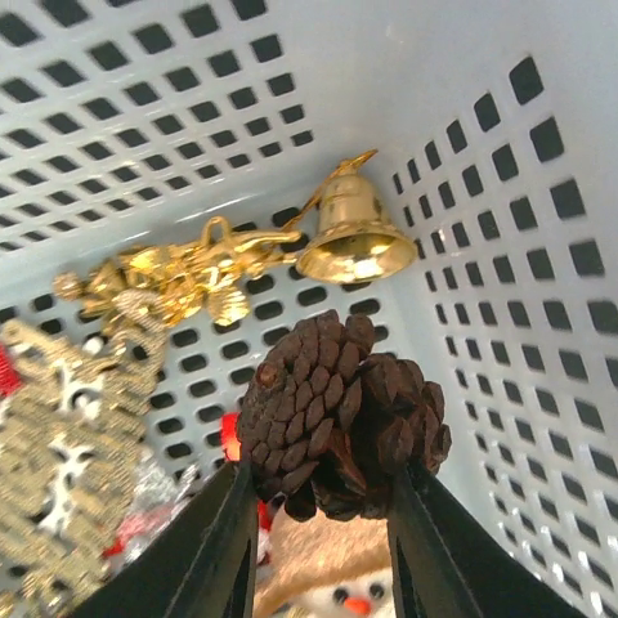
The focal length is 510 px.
Q: In a nearest-first ordering of the pine cone at 335,417 and the gold bell at 358,247 by distance from the camera, would placing the gold bell at 358,247 first be correct or wrong?
1. wrong
2. correct
A: 1.
Q: Suppose a radar at the camera lens pinged once. Would the echo off the pine cone at 335,417 arrive after the echo off the gold bell at 358,247?
1. no
2. yes
A: 1.
